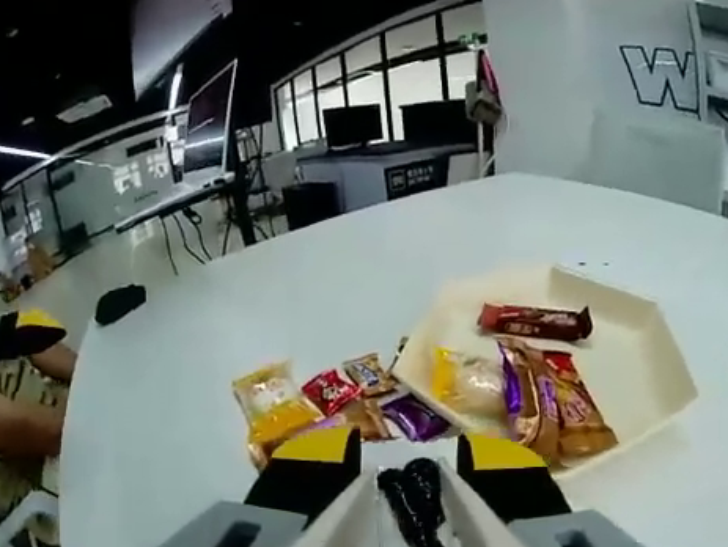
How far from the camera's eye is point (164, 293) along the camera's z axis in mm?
460

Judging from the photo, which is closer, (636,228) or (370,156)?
(636,228)

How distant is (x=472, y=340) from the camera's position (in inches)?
9.82

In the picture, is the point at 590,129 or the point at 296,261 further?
the point at 590,129

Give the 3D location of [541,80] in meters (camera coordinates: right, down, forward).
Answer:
(1.277, -1.472, 1.915)

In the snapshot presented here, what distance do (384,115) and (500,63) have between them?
2226 mm

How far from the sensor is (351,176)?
2350mm

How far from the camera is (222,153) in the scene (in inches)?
23.15

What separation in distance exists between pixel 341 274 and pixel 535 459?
0.362 meters

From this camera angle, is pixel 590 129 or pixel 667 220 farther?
pixel 590 129

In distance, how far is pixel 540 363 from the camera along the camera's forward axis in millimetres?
175

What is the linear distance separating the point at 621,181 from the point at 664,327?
7.951ft

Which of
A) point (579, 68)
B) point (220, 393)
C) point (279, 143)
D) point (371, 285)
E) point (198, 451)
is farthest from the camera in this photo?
point (279, 143)

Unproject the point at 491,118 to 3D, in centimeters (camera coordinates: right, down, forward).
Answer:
(94.5, -120.5, 221.3)

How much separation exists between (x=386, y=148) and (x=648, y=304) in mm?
2440

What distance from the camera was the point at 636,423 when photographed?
138mm

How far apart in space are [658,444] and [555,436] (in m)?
0.083

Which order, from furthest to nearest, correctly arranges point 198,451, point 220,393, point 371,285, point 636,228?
point 636,228 > point 371,285 > point 220,393 > point 198,451

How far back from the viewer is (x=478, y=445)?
0.086 meters

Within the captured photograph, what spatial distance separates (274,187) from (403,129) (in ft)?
6.607

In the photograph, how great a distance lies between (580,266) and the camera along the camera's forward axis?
343 mm

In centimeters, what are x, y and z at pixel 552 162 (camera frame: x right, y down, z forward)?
(141.5, -86.8, 213.6)

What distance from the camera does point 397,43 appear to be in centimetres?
351.8
